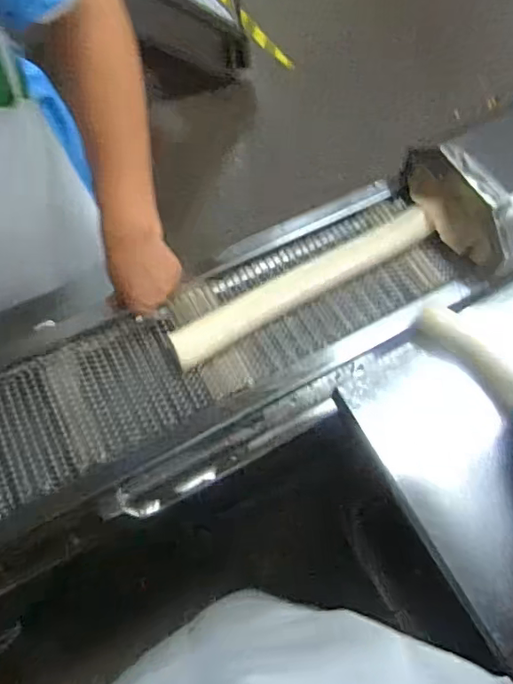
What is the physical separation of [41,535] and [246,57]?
1697 mm

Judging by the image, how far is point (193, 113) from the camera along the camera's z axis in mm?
1974

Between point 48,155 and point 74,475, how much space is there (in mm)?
368

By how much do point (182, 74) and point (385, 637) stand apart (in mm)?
1975

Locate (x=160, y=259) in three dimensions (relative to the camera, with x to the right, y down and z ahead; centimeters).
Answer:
(-10.7, -9.3, 61.8)

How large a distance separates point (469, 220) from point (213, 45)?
4.983 ft

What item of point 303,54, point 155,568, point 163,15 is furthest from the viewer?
point 303,54

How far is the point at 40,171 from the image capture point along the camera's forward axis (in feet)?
2.104

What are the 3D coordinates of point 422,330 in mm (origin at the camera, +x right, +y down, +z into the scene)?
(194, -14, 628)

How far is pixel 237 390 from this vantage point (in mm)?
650

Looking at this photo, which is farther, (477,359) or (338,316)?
(338,316)

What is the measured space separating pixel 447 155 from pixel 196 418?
433 mm

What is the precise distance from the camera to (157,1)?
180.3cm

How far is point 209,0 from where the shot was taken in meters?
1.816

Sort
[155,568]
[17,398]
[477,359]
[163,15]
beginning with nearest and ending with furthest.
1. [477,359]
2. [17,398]
3. [155,568]
4. [163,15]

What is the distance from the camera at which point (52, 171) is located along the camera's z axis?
667 millimetres

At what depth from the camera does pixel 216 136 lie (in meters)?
1.964

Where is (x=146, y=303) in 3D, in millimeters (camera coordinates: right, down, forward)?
(-123, -44, 628)

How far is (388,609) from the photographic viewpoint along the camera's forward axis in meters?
0.705

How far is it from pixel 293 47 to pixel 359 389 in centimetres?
210.4

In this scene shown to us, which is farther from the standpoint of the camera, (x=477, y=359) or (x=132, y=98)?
(x=477, y=359)

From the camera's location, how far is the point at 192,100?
195.5cm
